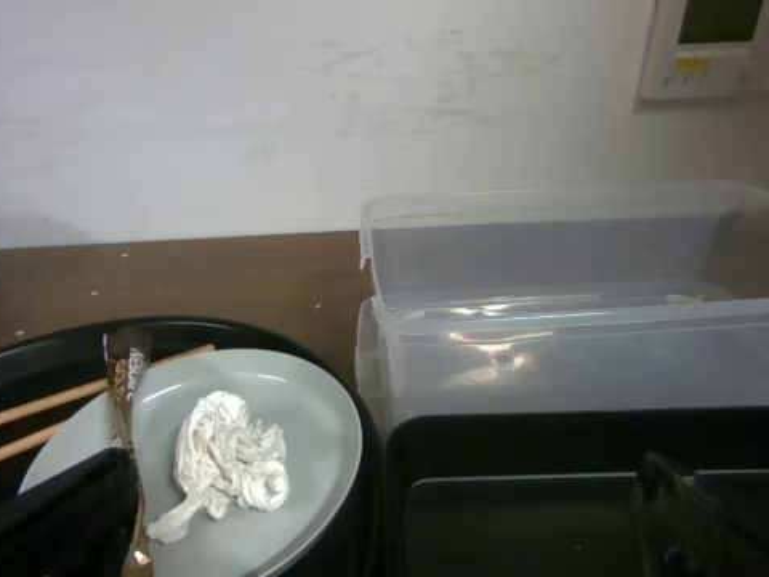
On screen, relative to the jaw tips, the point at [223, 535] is lower.
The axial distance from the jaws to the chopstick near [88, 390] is 23.3 cm.
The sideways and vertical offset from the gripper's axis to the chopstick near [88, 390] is 21.1 cm left and 15.0 cm down.
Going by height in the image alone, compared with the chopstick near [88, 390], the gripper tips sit lower.
